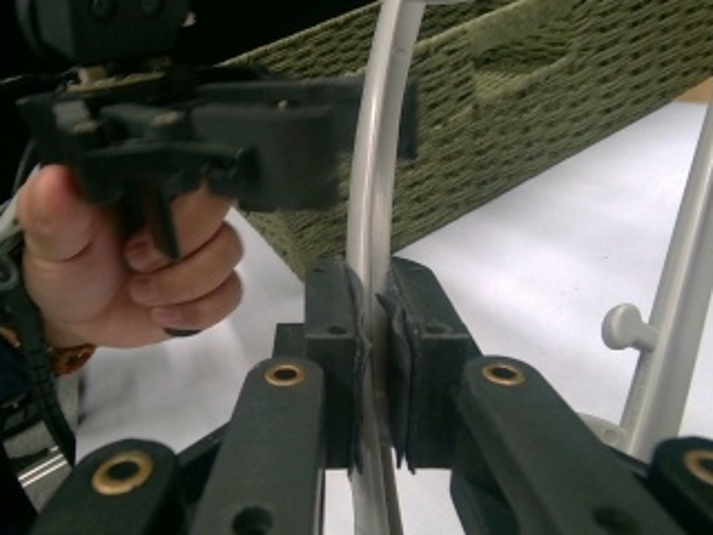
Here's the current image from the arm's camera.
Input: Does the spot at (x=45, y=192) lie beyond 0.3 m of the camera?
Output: No
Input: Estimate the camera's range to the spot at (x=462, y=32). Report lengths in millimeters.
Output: Roughly 296 mm
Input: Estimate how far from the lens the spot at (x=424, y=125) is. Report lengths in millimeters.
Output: Roughly 308 mm
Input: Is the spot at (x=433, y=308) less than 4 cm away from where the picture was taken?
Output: No
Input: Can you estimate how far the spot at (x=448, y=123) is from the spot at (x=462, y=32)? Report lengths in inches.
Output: Roughly 2.1 in
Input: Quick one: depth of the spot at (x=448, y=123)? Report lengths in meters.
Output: Roughly 0.315 m
